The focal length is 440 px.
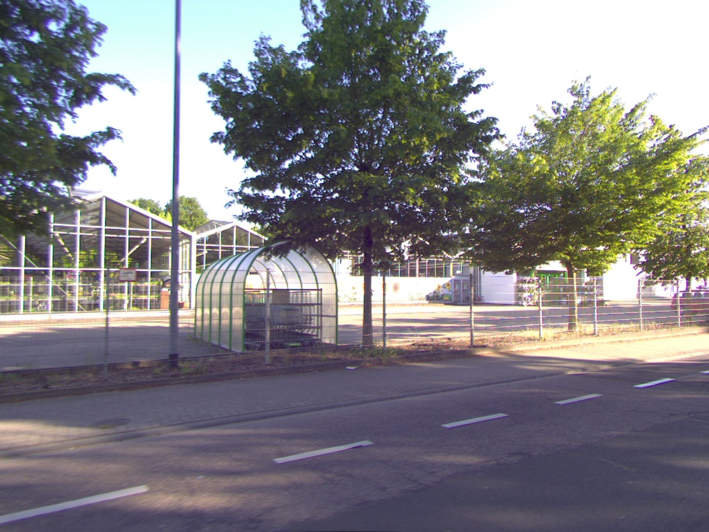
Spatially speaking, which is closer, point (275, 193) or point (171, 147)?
point (171, 147)

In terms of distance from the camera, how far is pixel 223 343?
1011 centimetres

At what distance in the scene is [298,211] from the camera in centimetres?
818

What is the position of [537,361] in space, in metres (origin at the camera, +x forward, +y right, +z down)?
(8.91, 3.72, 1.87)

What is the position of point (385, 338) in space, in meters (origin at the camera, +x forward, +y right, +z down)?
(10.68, 0.77, 1.70)

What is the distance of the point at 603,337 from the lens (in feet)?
42.0

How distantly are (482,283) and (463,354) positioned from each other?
102ft

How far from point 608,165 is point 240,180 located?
943cm

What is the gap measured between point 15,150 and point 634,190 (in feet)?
42.0

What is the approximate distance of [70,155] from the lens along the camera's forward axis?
7.74 m

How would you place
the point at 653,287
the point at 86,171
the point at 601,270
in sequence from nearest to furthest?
the point at 86,171 → the point at 601,270 → the point at 653,287

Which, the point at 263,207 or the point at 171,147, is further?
the point at 263,207

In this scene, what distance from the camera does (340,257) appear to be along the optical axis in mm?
11363

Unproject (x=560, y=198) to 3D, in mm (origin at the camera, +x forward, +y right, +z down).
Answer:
(11845, 5567, -1754)

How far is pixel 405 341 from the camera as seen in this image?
427 inches

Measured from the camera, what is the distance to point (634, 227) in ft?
40.8

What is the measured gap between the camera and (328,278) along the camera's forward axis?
10677 mm

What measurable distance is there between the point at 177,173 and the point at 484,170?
8.92 meters

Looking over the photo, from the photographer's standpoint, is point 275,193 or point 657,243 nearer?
point 275,193

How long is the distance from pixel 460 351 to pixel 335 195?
4.28 metres

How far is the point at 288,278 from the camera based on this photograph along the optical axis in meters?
12.6

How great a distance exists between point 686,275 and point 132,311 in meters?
23.0

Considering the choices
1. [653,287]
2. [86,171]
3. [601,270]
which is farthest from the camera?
[653,287]
